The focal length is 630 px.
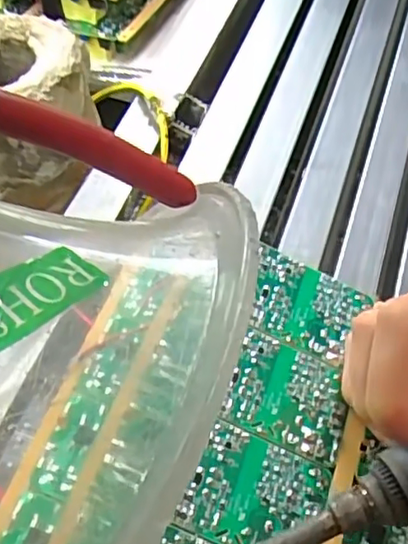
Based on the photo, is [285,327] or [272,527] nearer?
[272,527]

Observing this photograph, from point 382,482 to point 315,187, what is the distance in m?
0.221

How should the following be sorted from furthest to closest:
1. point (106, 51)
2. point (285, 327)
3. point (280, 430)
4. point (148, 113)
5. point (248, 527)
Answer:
point (106, 51), point (148, 113), point (285, 327), point (280, 430), point (248, 527)

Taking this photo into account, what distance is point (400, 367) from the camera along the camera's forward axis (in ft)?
0.613

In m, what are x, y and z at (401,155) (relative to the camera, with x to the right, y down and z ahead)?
(0.122, -0.071, 0.403)

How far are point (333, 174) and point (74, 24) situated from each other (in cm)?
21.7

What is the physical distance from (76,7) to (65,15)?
0.015 m

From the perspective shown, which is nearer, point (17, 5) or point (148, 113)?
point (148, 113)

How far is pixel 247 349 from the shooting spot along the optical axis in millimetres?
234

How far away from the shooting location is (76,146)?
0.161 m

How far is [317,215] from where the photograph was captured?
37.0 cm

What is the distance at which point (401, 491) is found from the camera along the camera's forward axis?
0.565 ft

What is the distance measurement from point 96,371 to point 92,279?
0.122 meters

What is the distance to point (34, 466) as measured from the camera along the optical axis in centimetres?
21.6

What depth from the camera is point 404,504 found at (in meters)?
0.172

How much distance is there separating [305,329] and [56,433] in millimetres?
103

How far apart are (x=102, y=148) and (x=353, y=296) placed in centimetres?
13.9

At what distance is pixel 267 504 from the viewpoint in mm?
205

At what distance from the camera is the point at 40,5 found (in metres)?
0.452

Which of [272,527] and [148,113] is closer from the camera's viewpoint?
[272,527]

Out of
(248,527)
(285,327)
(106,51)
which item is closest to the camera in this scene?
(248,527)

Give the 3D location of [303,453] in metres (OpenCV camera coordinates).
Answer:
(0.036, 0.065, 0.219)

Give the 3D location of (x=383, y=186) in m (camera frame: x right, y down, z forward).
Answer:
(0.106, -0.049, 0.382)
